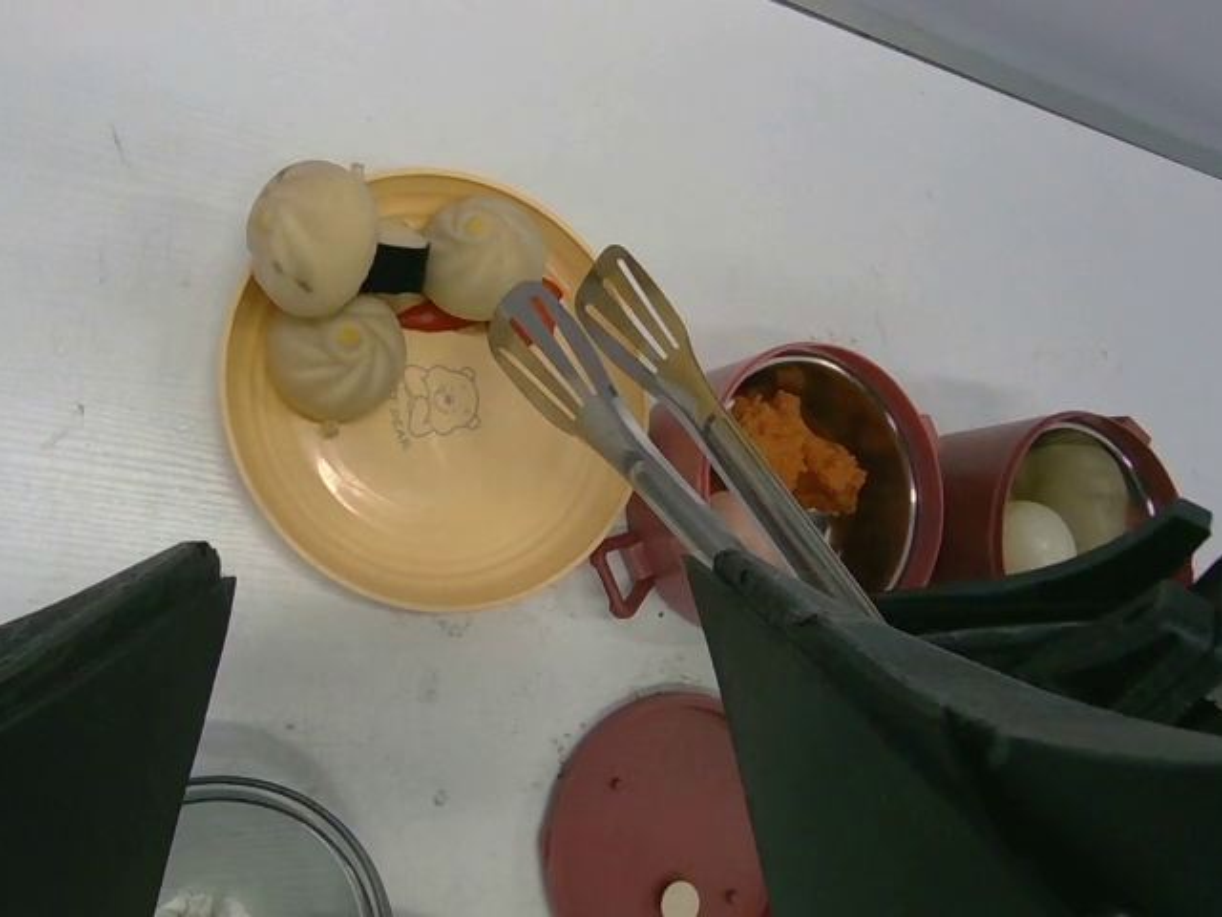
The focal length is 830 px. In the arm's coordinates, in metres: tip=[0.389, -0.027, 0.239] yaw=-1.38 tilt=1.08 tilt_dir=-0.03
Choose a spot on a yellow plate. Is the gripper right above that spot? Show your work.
Yellow plate: at (447, 505)
Where the gripper would land: (289, 580)
Offset right in the picture ≈ 0.070 m
Offset up in the picture ≈ 0.035 m
Picture right, in the arm's axes = (cos(yaw), sin(yaw)) = (cos(-1.38), sin(-1.38)) = (0.190, -0.982)
Picture up, in the arm's axes = (-sin(yaw), cos(yaw)) = (0.982, 0.190)
Move = offset right × picture right + offset up × picture up = 0.070 × (0.190, -0.982) + 0.035 × (0.982, 0.190) = (0.048, -0.062) m
Target = tip + move = (0.389, -0.027) + (0.048, -0.062) = (0.437, -0.089) m
Length of the move = √(0.048² + (-0.062)²) = 0.078 m
Lined up (within 0.02 m)? 0.078 ≥ 0.02, so no
